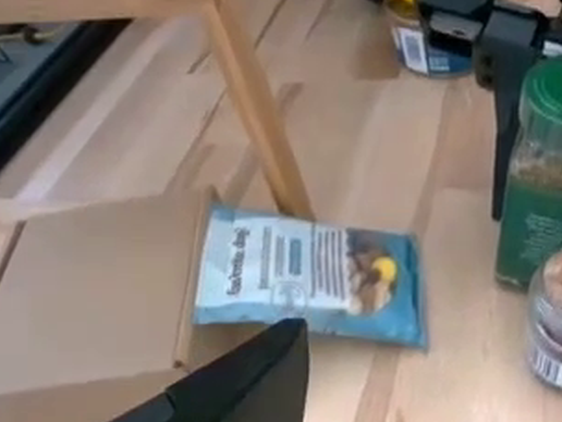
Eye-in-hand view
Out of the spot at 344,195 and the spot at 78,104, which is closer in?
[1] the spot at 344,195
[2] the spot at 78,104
[1]
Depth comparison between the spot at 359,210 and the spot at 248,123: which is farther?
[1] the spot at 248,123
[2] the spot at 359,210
[2]
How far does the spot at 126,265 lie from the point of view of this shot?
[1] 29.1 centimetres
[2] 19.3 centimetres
[1]
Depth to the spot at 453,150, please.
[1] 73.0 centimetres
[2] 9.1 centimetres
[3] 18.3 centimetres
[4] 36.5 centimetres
[4]
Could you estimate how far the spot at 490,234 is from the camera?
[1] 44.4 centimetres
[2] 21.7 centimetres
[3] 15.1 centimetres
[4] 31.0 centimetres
[4]
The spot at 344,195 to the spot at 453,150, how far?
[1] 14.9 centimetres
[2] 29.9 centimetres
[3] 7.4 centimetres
[3]
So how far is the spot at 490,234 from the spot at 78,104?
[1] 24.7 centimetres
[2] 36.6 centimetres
[2]
